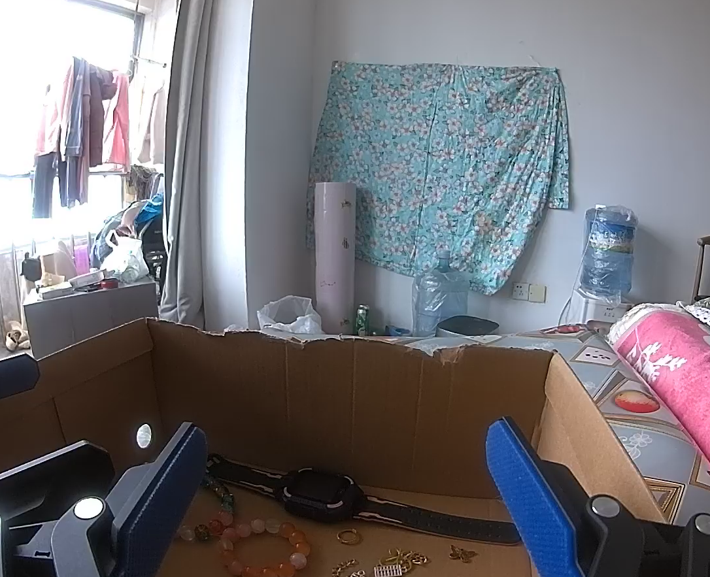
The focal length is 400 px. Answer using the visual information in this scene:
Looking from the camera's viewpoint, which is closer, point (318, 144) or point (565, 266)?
point (565, 266)

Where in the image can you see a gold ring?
(347,537)

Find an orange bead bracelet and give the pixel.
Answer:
(265, 553)

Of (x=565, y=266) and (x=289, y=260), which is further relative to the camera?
(x=289, y=260)

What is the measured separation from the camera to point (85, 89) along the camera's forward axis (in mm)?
1569

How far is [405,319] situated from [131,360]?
1934 mm

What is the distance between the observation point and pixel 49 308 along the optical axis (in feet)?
3.890

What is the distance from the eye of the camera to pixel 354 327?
2100 mm

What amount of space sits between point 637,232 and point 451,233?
3.174 feet

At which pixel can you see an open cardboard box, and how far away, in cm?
[349,400], 25.5 cm

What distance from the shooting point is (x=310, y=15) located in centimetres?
194.6

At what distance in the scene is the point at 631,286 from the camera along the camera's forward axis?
64.55 inches

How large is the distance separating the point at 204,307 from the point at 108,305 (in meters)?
0.602

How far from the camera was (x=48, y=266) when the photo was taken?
52.75 inches

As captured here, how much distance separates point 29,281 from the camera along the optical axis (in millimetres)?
1528

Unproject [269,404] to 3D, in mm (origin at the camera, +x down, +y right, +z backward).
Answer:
(81, -60, -268)

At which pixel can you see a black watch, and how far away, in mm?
[323, 493], 235 mm

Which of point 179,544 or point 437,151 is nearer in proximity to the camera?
point 179,544

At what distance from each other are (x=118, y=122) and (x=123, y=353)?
7.442 feet

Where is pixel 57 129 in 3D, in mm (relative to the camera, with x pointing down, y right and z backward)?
(-883, -1542, -1568)

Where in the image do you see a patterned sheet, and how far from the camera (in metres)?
[669,465], 0.236 metres

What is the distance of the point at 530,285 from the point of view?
187.4cm
